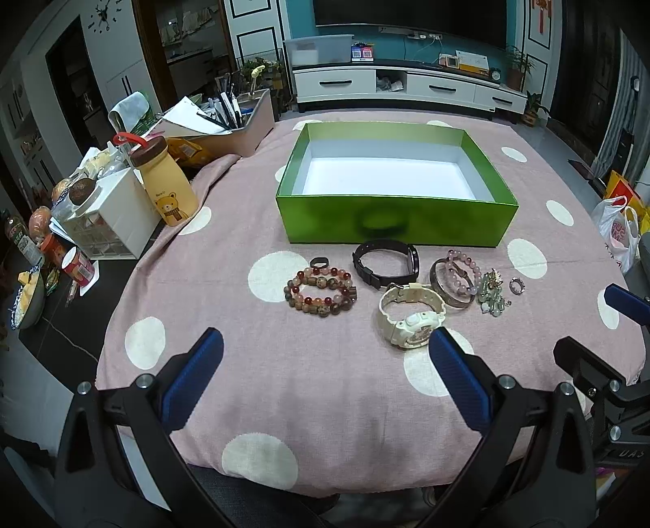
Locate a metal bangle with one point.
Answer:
(447, 284)

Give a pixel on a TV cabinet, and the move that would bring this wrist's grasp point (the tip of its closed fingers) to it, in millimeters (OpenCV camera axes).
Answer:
(406,87), offset (615, -1307, 1357)

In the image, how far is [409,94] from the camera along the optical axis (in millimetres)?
1527

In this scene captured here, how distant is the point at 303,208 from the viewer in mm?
257

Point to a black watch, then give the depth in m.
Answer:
(384, 260), 0.277 m

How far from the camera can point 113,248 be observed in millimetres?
308

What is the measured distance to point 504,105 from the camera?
1.43m

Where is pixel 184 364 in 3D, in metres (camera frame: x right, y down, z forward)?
(-0.052, 0.039, 0.075)

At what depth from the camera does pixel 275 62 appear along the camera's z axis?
4.885ft

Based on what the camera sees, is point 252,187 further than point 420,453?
Yes

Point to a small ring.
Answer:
(517, 285)

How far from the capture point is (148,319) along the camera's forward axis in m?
0.25

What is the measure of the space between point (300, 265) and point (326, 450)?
196 mm

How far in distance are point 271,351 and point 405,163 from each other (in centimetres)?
35.8

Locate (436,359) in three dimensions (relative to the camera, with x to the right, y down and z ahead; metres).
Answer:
(0.050, 0.046, 0.097)

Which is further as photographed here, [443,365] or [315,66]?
[315,66]

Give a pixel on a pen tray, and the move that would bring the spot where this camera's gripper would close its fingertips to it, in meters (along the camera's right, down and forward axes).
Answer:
(228, 122), offset (-0.201, -0.315, 0.306)

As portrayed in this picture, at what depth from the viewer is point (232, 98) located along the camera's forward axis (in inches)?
16.55

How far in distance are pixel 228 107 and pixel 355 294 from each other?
0.45m

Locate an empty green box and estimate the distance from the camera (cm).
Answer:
(398,221), 25.8 cm

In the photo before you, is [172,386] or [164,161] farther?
[164,161]

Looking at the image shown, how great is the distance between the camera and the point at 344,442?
0.17 meters

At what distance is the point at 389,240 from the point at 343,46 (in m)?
1.78
